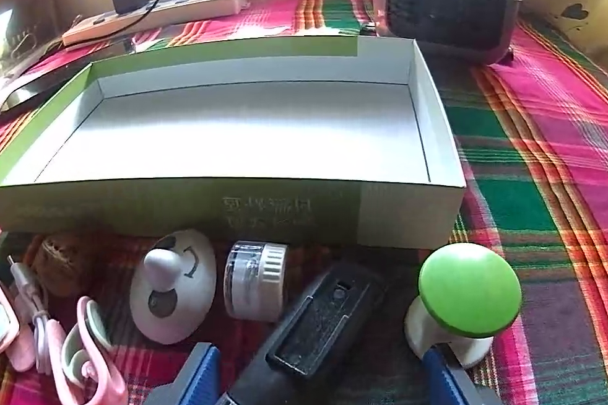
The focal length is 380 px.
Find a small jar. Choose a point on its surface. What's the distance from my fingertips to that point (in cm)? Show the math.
Where the fingertips would meet: pixel (321, 358), depth: about 12.9 cm
Small jar: pixel (254, 266), depth: about 11.9 cm
Ahead = object depth - fingertip depth = 11.9 - 12.9 = -1.0 cm
Right of the fingertips: about -2.1 cm
Down from the fingertips: about -3.2 cm
Straight-line distance = sqrt(ahead^2 + right^2 + down^2) = sqrt((-1.0)^2 + (-2.1)^2 + (-3.2)^2) = 4.0 cm
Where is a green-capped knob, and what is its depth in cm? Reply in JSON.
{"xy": [467, 286], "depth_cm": 10.8}
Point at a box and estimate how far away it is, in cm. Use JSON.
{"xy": [278, 138], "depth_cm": 20.3}
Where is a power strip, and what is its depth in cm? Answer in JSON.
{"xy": [223, 1], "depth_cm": 36.7}
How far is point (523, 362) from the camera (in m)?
0.121
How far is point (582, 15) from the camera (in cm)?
37.8
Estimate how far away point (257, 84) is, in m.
0.242
